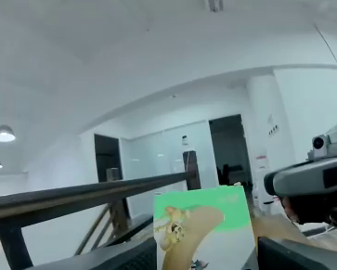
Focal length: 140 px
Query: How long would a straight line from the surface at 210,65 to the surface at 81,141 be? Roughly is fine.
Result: ~3.2 metres.
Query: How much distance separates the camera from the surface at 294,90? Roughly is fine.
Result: ~1.5 metres.
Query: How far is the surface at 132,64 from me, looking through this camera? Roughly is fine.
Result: ~2.6 metres.
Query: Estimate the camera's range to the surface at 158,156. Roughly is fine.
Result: ~4.4 metres.
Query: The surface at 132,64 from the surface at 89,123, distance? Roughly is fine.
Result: ~1.4 metres.
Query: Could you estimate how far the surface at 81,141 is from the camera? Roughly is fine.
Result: ~3.3 metres.
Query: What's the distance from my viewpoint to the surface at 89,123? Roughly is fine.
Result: ~2.9 metres.
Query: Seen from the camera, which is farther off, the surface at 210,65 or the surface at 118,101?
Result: The surface at 118,101.
